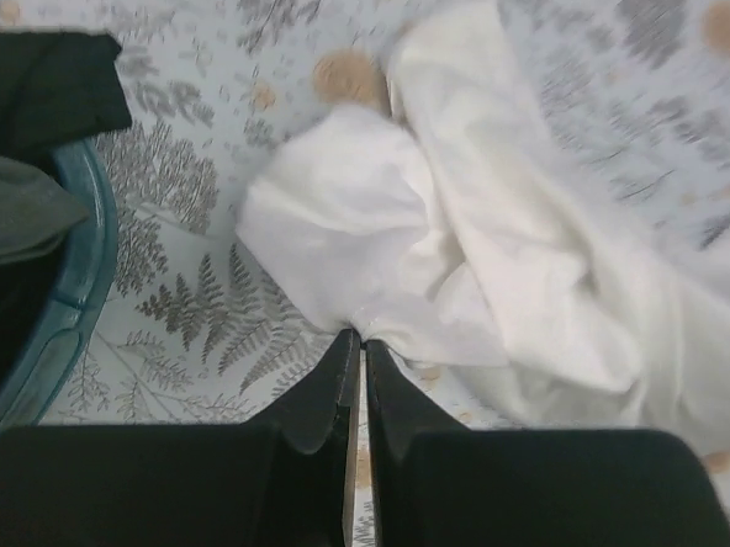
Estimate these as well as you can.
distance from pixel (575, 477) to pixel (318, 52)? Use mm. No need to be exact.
315

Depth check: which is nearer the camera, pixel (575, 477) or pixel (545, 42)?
pixel (575, 477)

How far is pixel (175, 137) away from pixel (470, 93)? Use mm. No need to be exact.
179

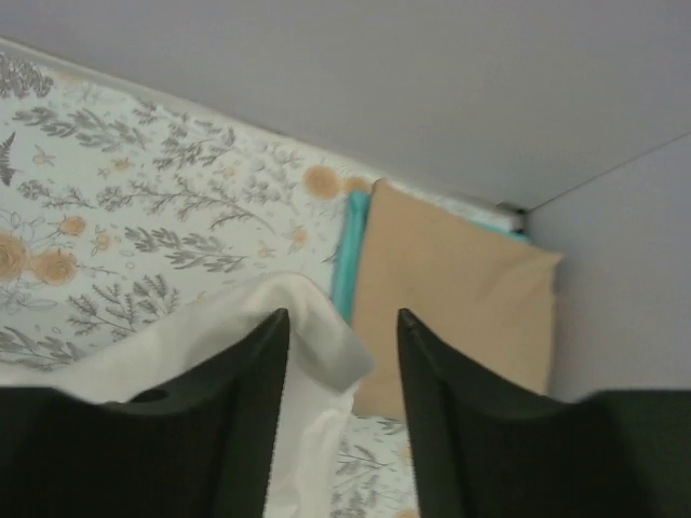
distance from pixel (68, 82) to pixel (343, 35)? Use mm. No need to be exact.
260

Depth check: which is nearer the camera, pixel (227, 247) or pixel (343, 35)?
pixel (343, 35)

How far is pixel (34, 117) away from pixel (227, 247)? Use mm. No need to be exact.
202

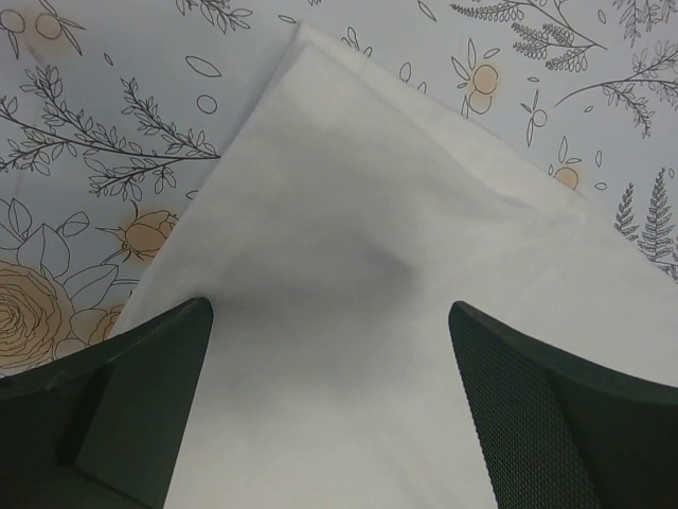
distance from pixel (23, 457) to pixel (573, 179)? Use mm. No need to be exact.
199

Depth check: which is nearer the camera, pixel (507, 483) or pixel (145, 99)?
pixel (507, 483)

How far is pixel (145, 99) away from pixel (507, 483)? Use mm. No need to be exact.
149

